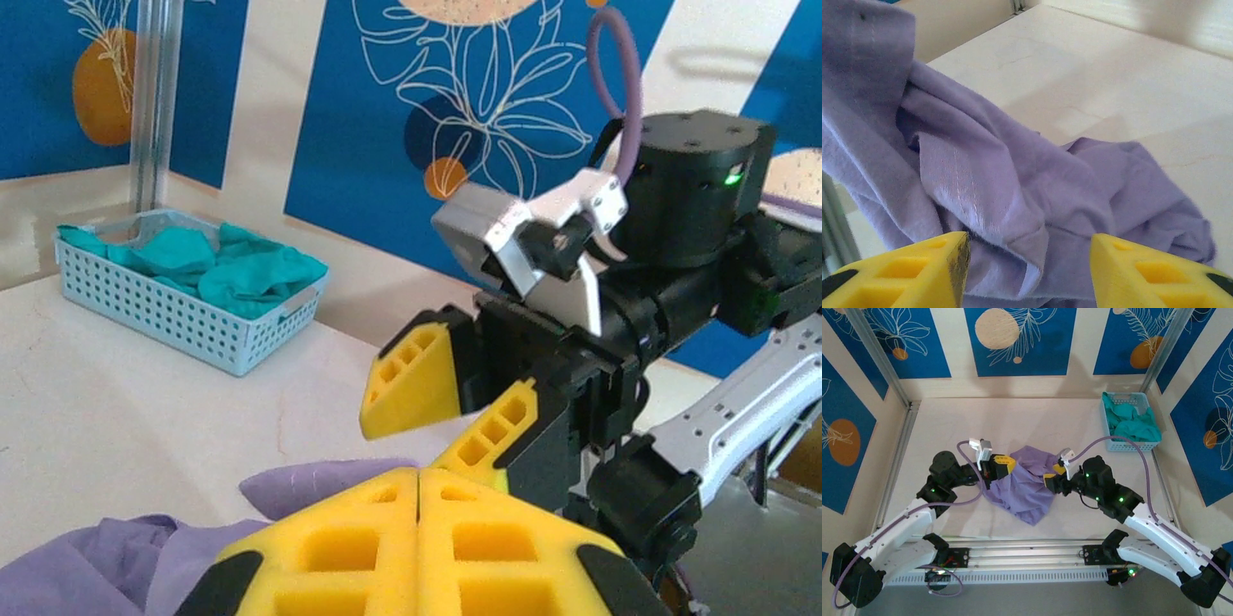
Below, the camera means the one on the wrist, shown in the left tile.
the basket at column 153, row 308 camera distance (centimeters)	59
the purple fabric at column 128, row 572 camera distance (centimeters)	34
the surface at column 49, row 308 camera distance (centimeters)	61
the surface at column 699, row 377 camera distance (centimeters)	71
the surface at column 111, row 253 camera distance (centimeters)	60
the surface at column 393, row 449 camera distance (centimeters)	57
